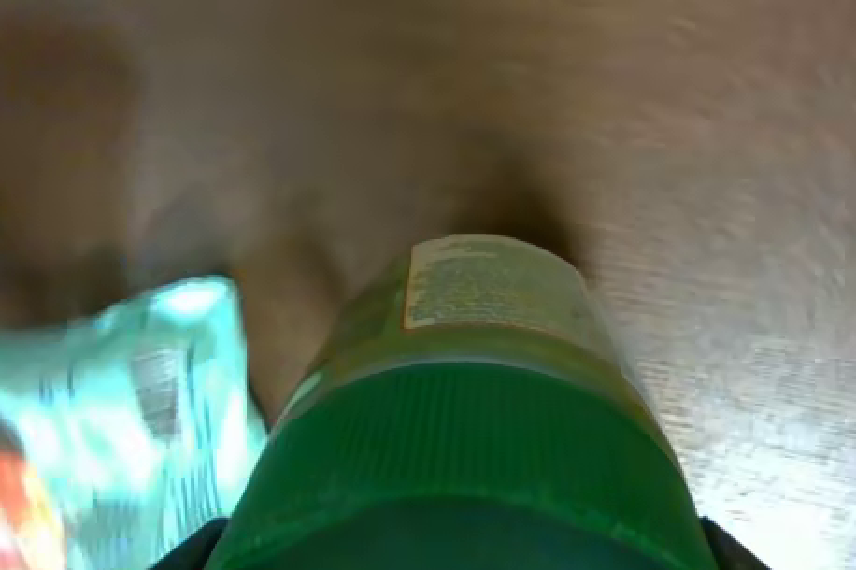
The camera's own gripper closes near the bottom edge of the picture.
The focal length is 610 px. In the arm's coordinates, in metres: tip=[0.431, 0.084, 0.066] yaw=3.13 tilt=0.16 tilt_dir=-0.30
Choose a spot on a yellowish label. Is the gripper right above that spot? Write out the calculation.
Yellowish label: pixel (485, 288)
Where the gripper would land: (493, 364)
Offset right in the picture: about 0.003 m
Offset up in the picture: about 0.037 m
Picture right, in the arm's axes = (cos(yaw), sin(yaw)) = (cos(3.13), sin(3.13)) = (-1.000, 0.012)
Picture up, in the arm's axes = (-sin(yaw), cos(yaw)) = (-0.012, -1.000)
Move = offset right * picture right + offset up * picture up = 0.003 * (-1.000, 0.012) + 0.037 * (-0.012, -1.000) = (-0.003, -0.037) m
New position = tip + move = (0.431, 0.084) + (-0.003, -0.037) = (0.428, 0.047) m
Distance to move = sqrt((-0.003)^2 + (-0.037)^2) = 0.037 m
Lined up (within 0.02 m)? 0.037 >= 0.02, so no
